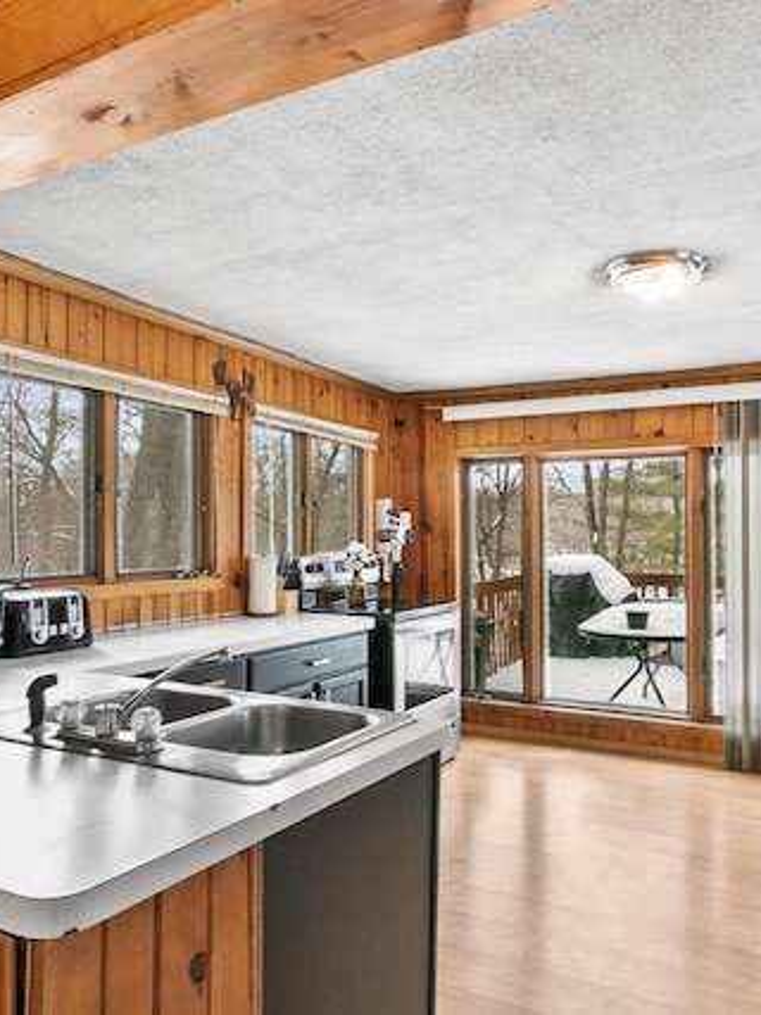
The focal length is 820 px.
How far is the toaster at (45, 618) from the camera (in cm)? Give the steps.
Edge pixels: (0, 624), (92, 624)
Actual size ≈ 29.6 cm
Size in the image = 92 - 0 = 92 px
Distance = focal length × actual size / size in the image = 820 × 29.6 / 92 = 263.8 cm
